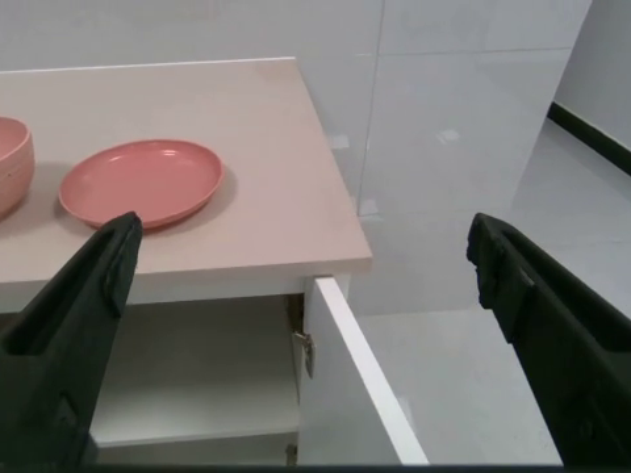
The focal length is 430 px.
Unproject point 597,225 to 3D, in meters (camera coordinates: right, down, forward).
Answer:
(0.981, -0.039, 1.577)

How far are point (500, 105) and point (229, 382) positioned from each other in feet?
2.678

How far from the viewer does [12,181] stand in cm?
37.7

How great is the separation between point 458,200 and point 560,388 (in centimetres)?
111.1

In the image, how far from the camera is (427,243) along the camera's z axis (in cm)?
122.1

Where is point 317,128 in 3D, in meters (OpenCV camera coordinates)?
(0.001, -0.140, 0.553)

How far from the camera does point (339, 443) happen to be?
407 mm

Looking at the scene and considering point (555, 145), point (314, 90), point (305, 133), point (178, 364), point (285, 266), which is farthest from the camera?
point (555, 145)

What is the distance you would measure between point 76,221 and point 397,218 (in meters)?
0.879

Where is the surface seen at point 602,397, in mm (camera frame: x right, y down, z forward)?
(49, 28, 77)

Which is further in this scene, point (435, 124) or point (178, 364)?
point (435, 124)

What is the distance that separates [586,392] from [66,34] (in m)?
0.940

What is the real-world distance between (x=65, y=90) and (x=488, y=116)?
85.8 cm

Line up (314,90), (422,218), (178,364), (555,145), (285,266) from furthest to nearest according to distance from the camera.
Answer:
(555,145) → (422,218) → (314,90) → (178,364) → (285,266)

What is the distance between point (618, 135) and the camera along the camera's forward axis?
182.3cm

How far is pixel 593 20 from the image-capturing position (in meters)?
1.839

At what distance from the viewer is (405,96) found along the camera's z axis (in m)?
0.934

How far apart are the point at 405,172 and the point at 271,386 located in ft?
2.059

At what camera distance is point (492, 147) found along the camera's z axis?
1.051 m

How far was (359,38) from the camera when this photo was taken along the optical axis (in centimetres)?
84.3

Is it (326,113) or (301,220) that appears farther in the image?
(326,113)

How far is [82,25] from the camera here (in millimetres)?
748

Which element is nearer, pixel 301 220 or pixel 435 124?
pixel 301 220
